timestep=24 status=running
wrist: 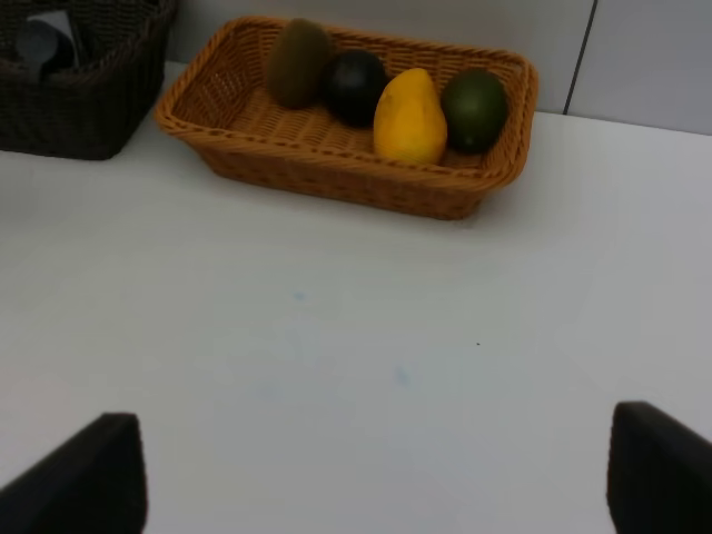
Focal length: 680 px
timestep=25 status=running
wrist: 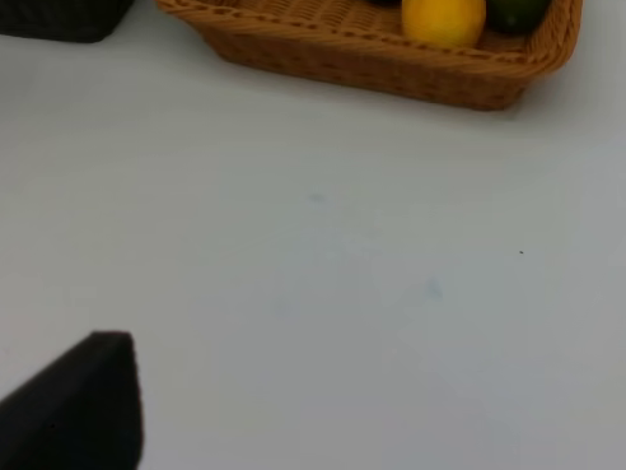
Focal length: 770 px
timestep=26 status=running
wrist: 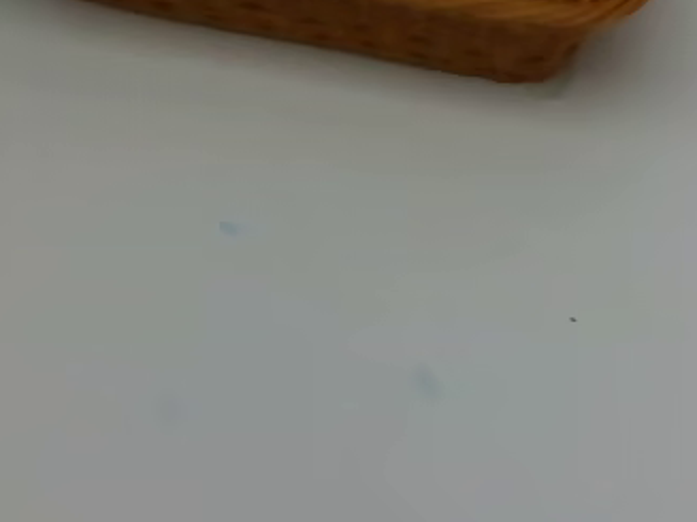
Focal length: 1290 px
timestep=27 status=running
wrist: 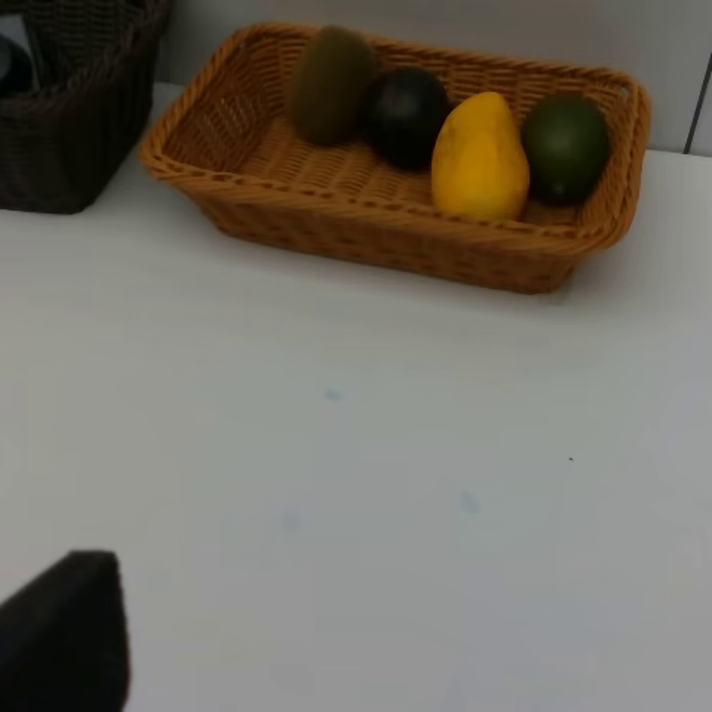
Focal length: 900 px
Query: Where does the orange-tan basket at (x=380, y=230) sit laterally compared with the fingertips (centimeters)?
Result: 0.8 left
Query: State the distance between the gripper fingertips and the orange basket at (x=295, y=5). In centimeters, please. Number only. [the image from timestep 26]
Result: 44.7
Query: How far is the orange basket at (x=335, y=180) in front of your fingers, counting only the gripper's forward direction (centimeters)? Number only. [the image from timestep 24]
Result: 43.9
